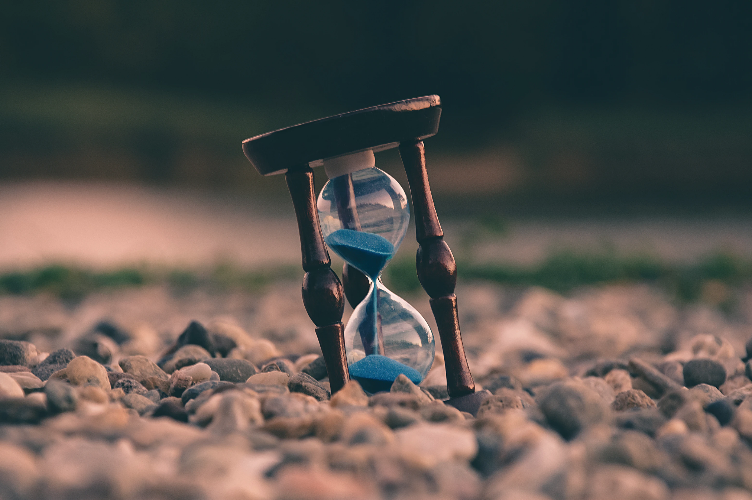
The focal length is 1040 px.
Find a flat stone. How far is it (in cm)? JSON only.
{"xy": [573, 408], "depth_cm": 40.0}
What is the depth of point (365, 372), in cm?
48.7
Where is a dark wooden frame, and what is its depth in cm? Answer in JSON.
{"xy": [313, 244], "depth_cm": 46.9}
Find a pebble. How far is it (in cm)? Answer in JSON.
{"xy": [436, 443], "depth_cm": 37.4}
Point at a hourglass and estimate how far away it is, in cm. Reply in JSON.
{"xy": [369, 244], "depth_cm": 47.4}
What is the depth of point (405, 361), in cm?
48.8
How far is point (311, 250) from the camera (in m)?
0.468
